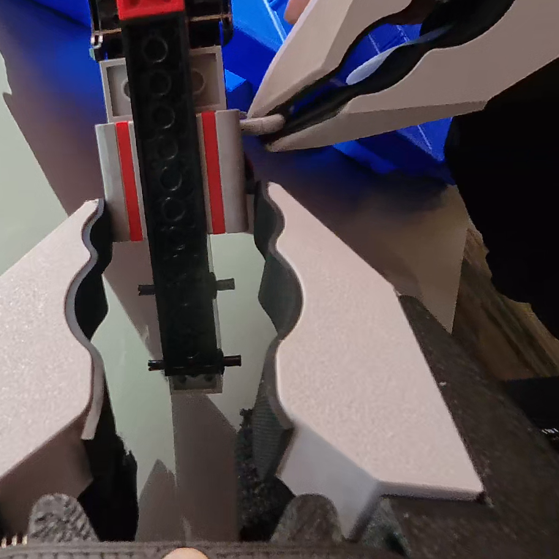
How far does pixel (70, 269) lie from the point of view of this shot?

Around 95 mm.

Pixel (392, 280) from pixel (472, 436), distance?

Around 334 mm.

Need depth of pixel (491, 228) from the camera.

Around 365 mm.

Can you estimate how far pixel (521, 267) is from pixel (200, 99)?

Around 301 mm.

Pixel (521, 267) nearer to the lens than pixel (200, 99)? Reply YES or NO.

NO.

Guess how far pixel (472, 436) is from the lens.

Around 77 mm.

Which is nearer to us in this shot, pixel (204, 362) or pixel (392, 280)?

Pixel (204, 362).

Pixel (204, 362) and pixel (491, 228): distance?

Around 280 mm.

